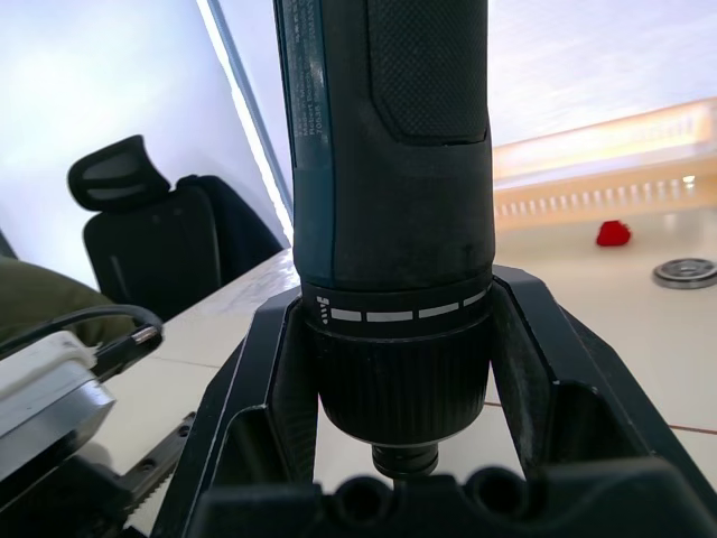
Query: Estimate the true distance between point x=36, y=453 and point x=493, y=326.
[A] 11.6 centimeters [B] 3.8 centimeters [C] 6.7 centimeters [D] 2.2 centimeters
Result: A
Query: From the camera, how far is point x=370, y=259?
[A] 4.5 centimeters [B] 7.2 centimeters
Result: B
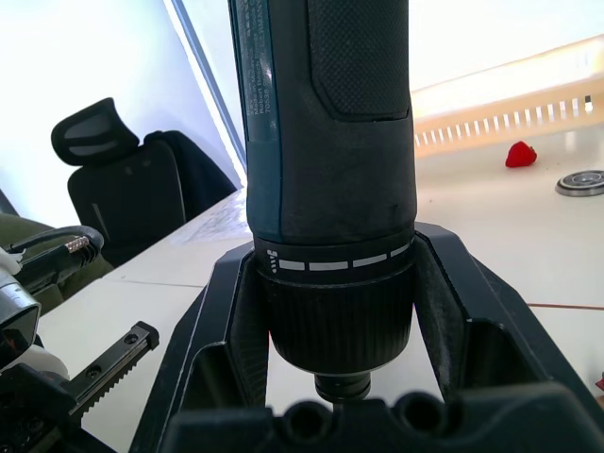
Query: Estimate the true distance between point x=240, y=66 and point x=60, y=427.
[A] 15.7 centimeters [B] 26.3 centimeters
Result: A
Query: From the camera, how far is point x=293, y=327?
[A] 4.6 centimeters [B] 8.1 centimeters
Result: B
